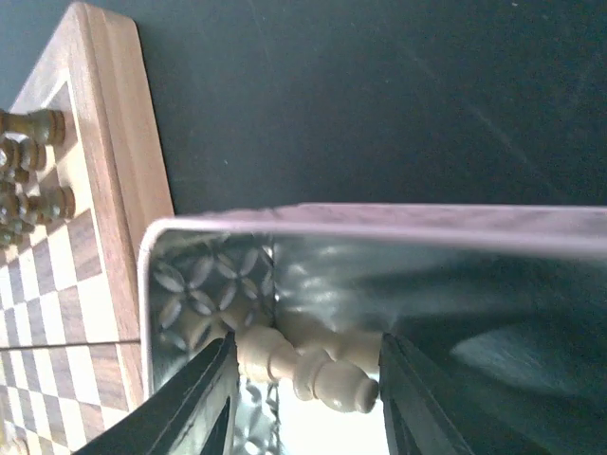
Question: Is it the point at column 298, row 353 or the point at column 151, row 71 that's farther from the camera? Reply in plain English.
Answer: The point at column 151, row 71, by depth.

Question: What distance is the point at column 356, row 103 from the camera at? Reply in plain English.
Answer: The camera is 4.0 inches from the point at column 356, row 103.

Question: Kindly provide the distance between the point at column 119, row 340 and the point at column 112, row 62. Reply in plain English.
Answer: About 4.6 inches apart.

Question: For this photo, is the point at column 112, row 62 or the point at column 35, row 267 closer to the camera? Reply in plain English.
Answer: It's the point at column 112, row 62.

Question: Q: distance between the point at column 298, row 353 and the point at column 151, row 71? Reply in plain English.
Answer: About 5.4 inches apart.

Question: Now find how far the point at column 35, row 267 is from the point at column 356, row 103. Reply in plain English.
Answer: Around 8.3 inches, point to point.

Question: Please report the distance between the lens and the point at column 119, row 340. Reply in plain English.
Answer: Approximately 6.0 inches.

